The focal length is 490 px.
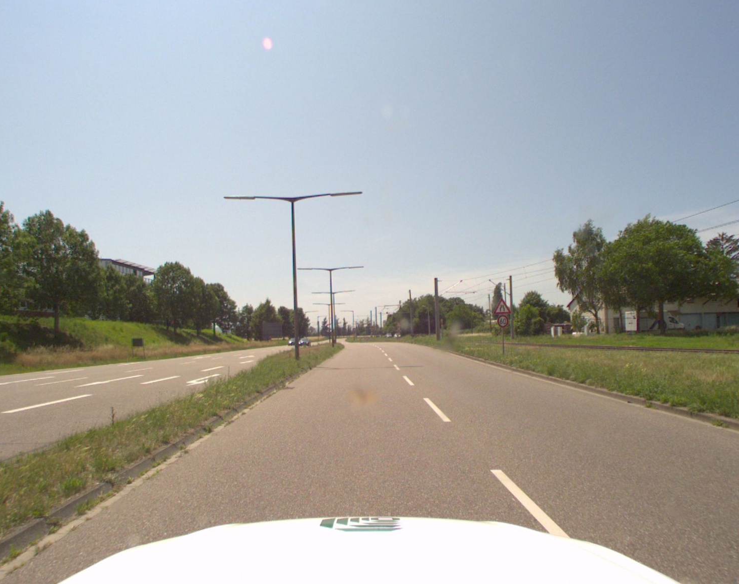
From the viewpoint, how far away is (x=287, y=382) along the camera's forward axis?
15.3m

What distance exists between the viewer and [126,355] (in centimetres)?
3572

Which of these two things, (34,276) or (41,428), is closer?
(41,428)

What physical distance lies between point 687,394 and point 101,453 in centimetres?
939

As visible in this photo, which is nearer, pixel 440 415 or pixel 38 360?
pixel 440 415

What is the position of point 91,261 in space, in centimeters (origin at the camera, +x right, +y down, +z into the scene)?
(-2475, -254, 4302)

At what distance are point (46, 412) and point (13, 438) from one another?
9.46 feet

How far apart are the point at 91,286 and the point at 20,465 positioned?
4193 centimetres

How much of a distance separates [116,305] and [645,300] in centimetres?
6592

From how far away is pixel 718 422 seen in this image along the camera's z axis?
7.60 m

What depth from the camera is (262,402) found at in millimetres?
10961

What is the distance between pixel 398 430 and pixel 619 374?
766 centimetres

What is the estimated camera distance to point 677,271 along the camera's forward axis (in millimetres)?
46052

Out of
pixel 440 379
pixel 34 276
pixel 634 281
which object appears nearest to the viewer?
pixel 440 379

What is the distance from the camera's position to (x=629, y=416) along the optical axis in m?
8.33

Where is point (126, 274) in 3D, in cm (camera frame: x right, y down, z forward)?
(-3708, -247, 7366)

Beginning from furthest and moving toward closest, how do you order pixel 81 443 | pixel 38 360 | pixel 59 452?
1. pixel 38 360
2. pixel 81 443
3. pixel 59 452

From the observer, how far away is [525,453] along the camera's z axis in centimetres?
588

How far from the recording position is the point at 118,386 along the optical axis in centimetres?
1535

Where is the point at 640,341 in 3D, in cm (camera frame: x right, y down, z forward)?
(1930, 358, 3543)

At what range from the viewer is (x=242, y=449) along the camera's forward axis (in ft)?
20.8

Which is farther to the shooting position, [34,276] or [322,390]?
[34,276]

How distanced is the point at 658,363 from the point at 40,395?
55.7 ft
